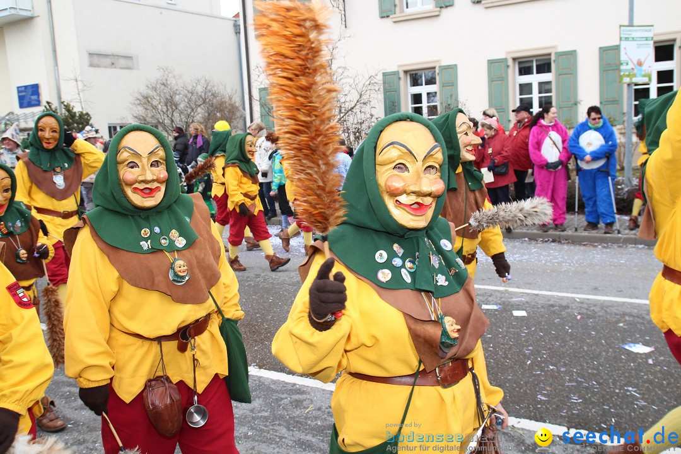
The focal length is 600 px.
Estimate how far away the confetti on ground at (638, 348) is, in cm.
492.2
